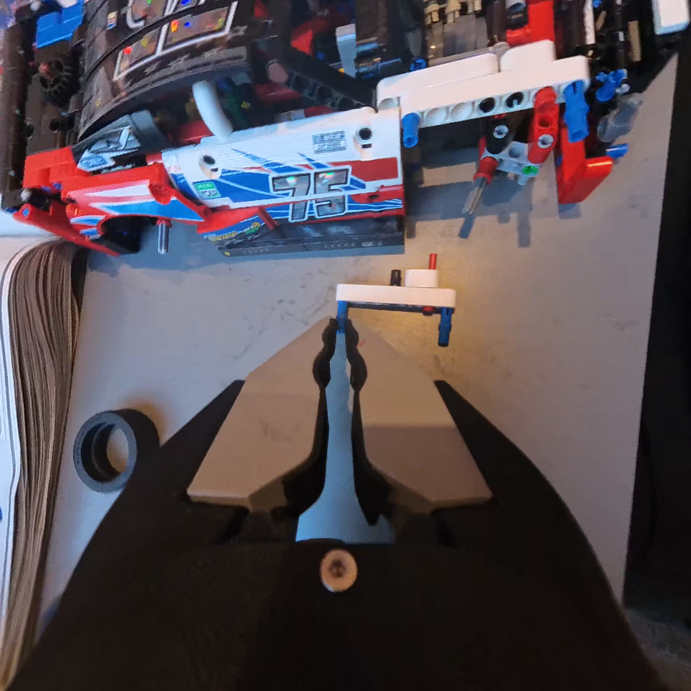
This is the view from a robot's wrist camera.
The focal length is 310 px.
Depth to the point at (226, 351), please.
[A] 16.8 cm [B] 24.2 cm [C] 11.7 cm [D] 8.1 cm
Answer: A
The point at (410, 416) is how far from the camera?
[A] 5.3 cm [B] 8.3 cm
Answer: B
What's farther from the viewpoint: the point at (501, 556) or the point at (235, 442)?
[A] the point at (501, 556) [B] the point at (235, 442)
Answer: B
When you look at this picture and think about how far things are from the camera, which would you say is nearer, the point at (444, 466) or the point at (514, 336)?
[A] the point at (514, 336) [B] the point at (444, 466)
Answer: B
Report the depth value at the point at (341, 537).
[A] 8.2 cm [B] 14.4 cm
Answer: B
